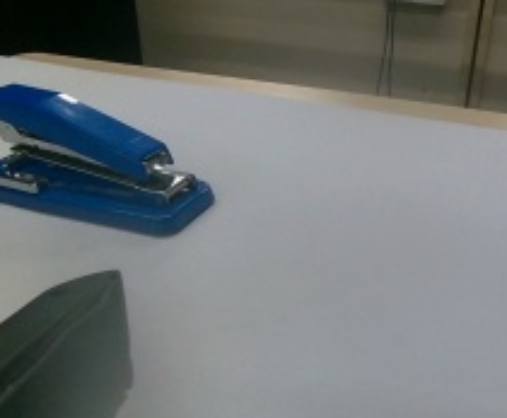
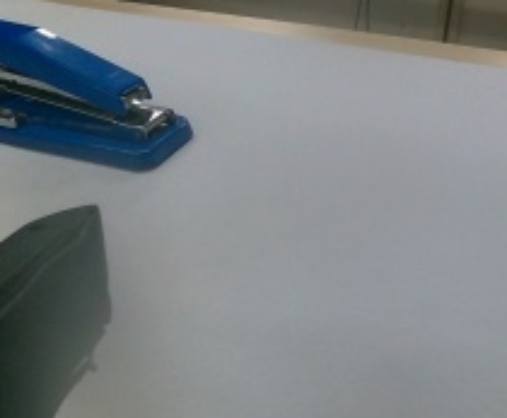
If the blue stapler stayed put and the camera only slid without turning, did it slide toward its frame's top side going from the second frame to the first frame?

Yes.

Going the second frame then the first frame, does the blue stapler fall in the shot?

Yes.

